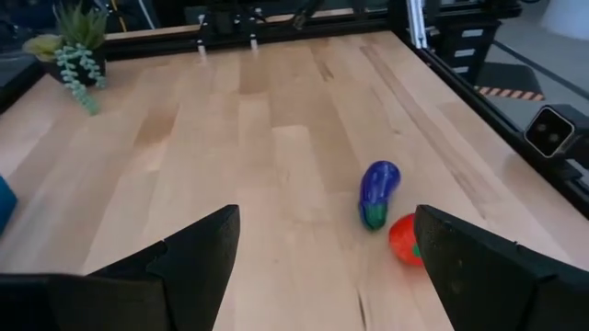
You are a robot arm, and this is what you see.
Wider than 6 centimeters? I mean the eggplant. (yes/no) No
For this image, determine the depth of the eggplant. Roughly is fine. 29 centimeters
